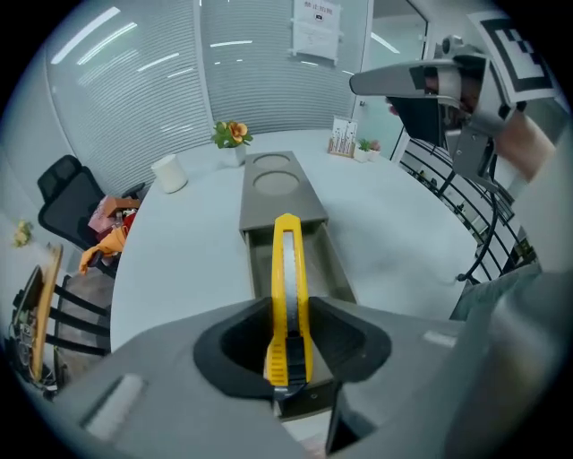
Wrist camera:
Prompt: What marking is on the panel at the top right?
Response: A black-and-white square marker

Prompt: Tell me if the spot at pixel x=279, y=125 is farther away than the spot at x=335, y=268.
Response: yep

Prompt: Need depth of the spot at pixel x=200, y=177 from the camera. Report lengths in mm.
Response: It's roughly 368 millimeters from the lens.

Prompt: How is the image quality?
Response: The room is brightly lit, but the image is slightly soft with dark, rounded fisheye corners.

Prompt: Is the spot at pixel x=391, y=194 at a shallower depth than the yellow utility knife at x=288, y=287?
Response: nope

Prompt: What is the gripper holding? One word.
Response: Knife

